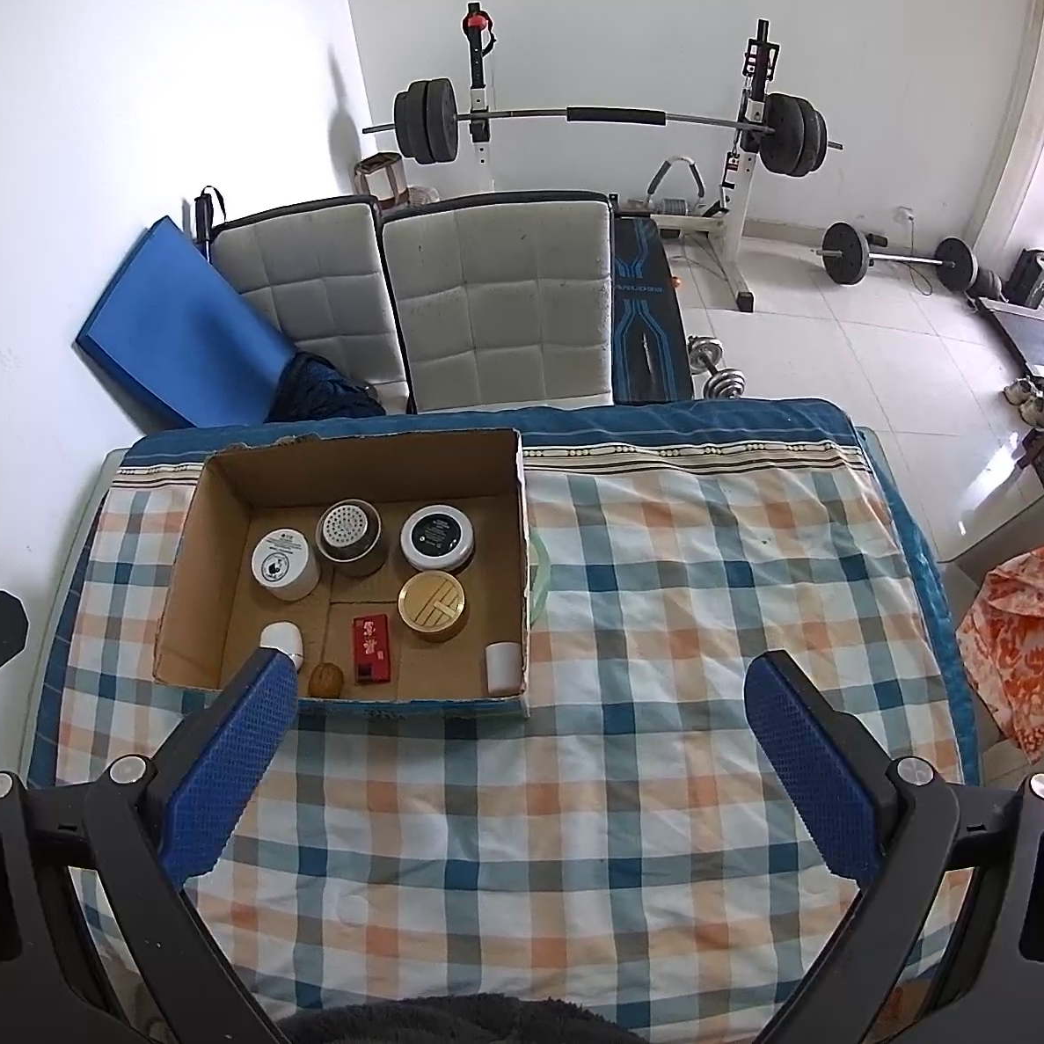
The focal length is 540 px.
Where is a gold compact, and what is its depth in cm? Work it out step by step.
Location: (433, 597)
Edges: (431, 570), (431, 641)
Span in pixels = 641 - 570 = 71 px
True span ~ 6.9 cm
Distance from the camera = focal length * true span / span in pixels = 540 * 6.9 / 71 = 52.5 cm
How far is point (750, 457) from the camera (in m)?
0.593
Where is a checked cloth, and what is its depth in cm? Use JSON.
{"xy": [613, 851], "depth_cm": 39.5}
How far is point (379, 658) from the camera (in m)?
0.498
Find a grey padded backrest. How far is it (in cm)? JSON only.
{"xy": [501, 283], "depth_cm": 89.9}
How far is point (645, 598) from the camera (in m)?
0.530
